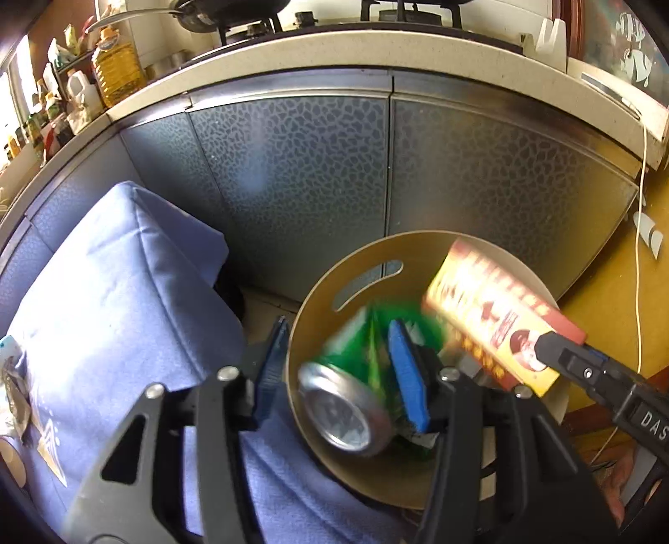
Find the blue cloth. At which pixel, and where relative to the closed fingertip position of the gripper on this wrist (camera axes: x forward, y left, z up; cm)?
(126,318), offset (-0.3, 14.3, -0.2)

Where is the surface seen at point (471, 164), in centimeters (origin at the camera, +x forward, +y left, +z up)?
(27.3, -16.5, 12.5)

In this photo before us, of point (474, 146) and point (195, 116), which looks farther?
point (195, 116)

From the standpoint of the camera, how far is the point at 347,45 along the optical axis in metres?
0.201

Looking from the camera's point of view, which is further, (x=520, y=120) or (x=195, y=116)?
(x=195, y=116)

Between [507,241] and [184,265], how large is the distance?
42.3 cm

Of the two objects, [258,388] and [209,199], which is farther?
[209,199]

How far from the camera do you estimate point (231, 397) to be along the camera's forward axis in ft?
0.226

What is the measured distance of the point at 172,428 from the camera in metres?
0.057

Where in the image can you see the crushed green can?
(347,402)

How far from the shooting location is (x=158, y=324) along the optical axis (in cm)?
12.8

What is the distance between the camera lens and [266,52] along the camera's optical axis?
0.229 m

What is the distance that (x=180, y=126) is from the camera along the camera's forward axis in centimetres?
39.8

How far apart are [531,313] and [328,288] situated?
0.146m

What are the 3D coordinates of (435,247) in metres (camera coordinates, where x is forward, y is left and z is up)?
(0.221, -0.087, 0.015)

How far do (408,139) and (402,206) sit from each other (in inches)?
4.36

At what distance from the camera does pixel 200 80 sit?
0.934 feet

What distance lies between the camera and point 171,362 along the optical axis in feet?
0.370

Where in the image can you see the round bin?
(335, 268)

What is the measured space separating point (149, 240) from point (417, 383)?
244 millimetres
